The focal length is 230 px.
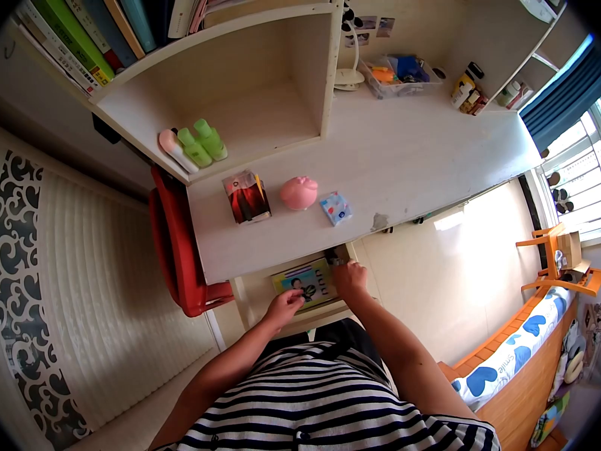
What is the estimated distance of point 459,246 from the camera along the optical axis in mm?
1298

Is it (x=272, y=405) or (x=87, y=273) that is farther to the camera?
(x=87, y=273)

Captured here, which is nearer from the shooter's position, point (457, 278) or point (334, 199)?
point (334, 199)

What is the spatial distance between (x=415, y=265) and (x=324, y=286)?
2.960 feet

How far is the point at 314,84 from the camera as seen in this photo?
55.5 cm

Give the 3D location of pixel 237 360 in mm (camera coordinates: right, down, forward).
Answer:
(-113, 248, 362)

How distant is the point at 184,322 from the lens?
90.5cm

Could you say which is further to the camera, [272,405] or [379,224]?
[379,224]

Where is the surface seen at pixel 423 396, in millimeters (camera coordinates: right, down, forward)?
(169, 230, 216)

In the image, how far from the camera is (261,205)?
1.619ft

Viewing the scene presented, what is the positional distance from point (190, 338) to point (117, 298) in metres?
0.466

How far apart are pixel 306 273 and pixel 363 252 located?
0.768m

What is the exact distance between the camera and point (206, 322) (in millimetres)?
1119

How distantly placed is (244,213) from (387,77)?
0.585 meters

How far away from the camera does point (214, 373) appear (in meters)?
0.326

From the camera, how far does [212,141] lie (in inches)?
19.25

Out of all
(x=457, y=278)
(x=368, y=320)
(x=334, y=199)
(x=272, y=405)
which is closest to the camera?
(x=272, y=405)

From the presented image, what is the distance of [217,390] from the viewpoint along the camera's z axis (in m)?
0.297

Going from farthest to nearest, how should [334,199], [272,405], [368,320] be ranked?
[334,199] → [368,320] → [272,405]

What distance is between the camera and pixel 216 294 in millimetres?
692

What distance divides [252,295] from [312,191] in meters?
0.379

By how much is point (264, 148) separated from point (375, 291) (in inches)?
44.37

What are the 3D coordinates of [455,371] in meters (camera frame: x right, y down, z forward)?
(0.931, 0.860, 0.938)
